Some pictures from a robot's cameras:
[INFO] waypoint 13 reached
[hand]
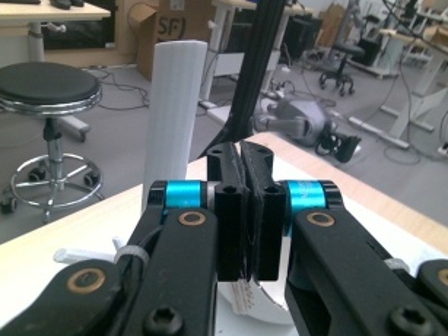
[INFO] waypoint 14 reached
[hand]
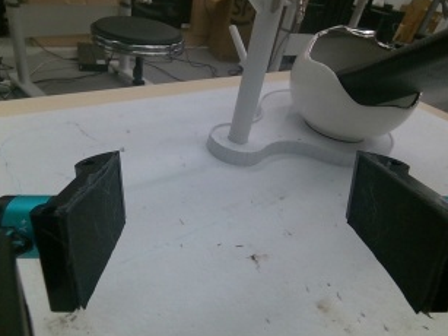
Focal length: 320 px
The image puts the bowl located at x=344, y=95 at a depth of 1.0 ft.
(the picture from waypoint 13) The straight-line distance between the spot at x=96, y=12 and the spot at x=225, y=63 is 3.5 ft.
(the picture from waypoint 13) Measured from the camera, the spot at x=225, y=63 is 7.3 ft away.
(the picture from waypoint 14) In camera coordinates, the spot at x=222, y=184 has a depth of 0.9 ft.
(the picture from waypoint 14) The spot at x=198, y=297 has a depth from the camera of 0.6 ft.
